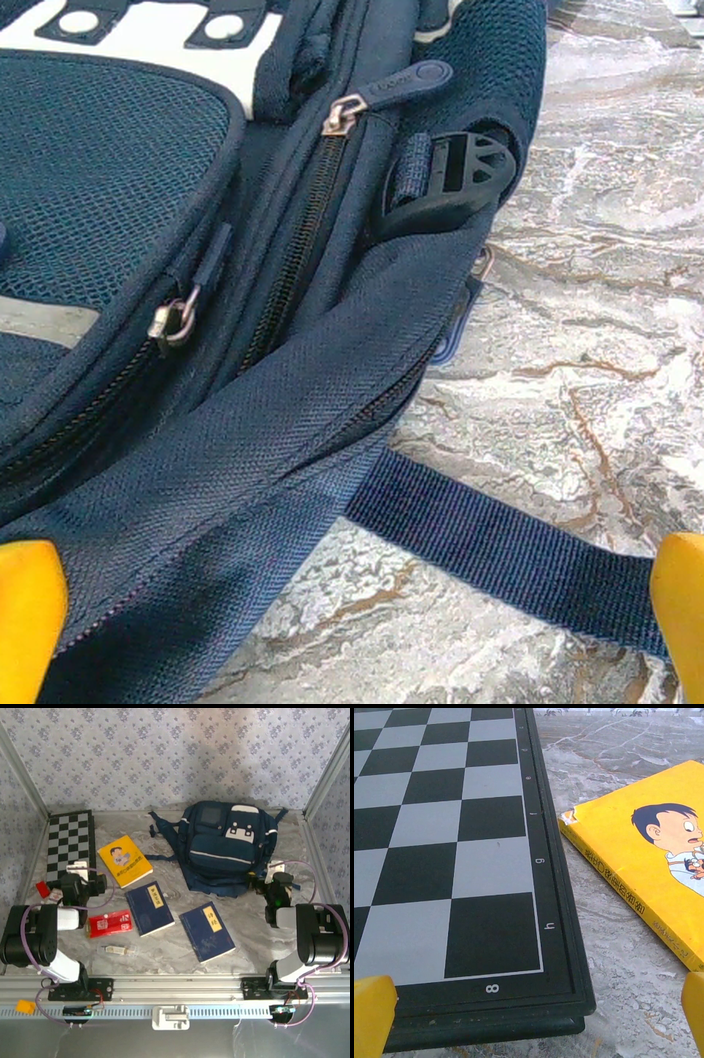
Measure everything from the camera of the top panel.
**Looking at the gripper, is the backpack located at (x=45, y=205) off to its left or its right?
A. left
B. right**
A

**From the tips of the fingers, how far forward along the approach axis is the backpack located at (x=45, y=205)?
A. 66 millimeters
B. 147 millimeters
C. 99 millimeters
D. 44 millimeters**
A

